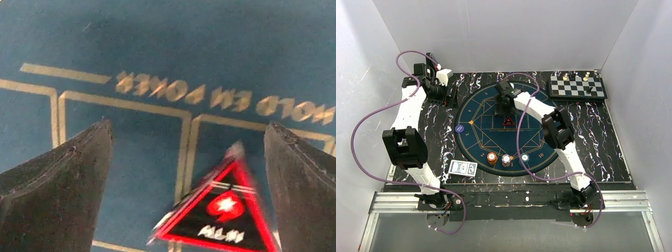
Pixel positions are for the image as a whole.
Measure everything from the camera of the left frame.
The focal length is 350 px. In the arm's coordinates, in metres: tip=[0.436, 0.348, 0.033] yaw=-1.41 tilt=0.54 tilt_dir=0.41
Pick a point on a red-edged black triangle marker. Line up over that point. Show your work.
Red-edged black triangle marker: pixel (218, 218)
Going straight down, the gripper lands at: (188, 123)
Gap right in the image ≈ 0.015 m
Gap up in the image ≈ -0.046 m
Image right, in the arm's axes = (cos(yaw), sin(yaw)) = (cos(-1.41), sin(-1.41)) = (0.160, -0.987)
Image up, in the arm's axes = (-sin(yaw), cos(yaw)) = (0.987, 0.160)
Move = gap right × image right + gap up × image up = 0.015 × (0.160, -0.987) + (-0.046) × (0.987, 0.160) = (-0.043, -0.022) m
Target = tip + move = (0.436, 0.348) + (-0.043, -0.022) = (0.393, 0.326) m
Length of the move = √((-0.043)² + (-0.022)²) = 0.048 m
Lined up to begin with (within 0.02 m)? 0.048 ≥ 0.02, so no
